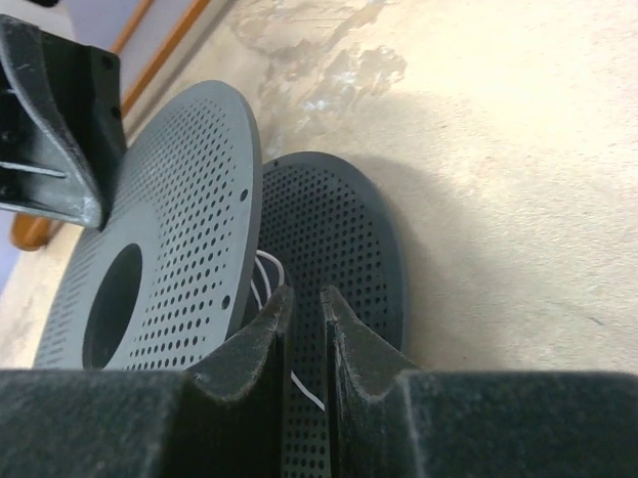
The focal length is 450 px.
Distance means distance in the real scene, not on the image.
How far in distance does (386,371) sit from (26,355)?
0.531 metres

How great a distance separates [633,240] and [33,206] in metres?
0.261

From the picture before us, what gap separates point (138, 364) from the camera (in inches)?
5.63

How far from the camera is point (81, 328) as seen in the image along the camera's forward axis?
0.200 meters

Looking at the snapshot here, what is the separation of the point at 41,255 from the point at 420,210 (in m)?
0.571

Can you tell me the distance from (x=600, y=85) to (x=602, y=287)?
0.214 ft

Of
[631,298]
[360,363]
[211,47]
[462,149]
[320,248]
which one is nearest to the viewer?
[360,363]

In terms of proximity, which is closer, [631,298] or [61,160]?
[631,298]

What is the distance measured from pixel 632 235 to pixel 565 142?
0.122 feet

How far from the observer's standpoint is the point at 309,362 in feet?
0.584

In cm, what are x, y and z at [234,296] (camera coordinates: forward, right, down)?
(11.7, -2.2, 1.5)

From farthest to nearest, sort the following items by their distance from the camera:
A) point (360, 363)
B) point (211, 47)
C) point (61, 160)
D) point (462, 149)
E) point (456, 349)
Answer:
point (211, 47)
point (61, 160)
point (462, 149)
point (456, 349)
point (360, 363)

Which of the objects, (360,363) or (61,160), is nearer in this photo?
(360,363)

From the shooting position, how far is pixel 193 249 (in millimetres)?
143

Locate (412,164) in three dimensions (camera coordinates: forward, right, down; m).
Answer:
(0.184, 0.038, -0.031)

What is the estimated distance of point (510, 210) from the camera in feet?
0.486

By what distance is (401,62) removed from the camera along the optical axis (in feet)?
0.686

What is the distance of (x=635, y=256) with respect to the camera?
11.9cm

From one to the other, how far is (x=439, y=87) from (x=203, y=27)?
0.308m

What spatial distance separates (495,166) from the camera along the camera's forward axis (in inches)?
6.18

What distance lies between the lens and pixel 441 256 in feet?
0.524

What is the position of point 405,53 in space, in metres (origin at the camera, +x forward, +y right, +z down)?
(0.210, 0.040, -0.087)
